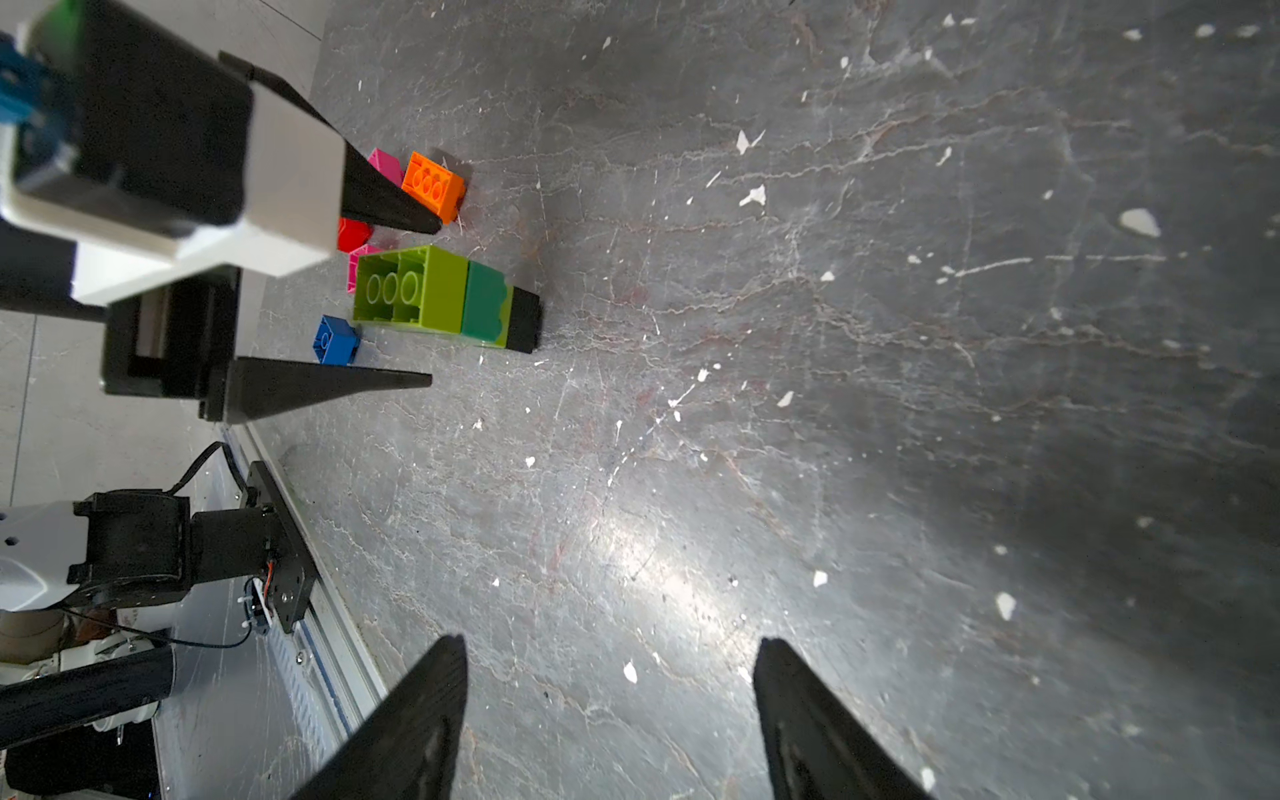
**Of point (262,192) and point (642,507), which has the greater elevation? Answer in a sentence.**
It's point (262,192).

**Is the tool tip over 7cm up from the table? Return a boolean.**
True.

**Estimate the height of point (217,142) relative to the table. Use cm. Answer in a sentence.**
It's 15.8cm up.

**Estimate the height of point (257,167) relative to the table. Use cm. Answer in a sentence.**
Its height is 15.1cm.

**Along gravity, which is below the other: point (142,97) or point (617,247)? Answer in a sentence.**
It's point (617,247).

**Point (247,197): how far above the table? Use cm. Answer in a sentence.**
It's 15.2cm up.

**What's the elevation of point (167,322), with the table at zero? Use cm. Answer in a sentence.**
Its height is 15.0cm.

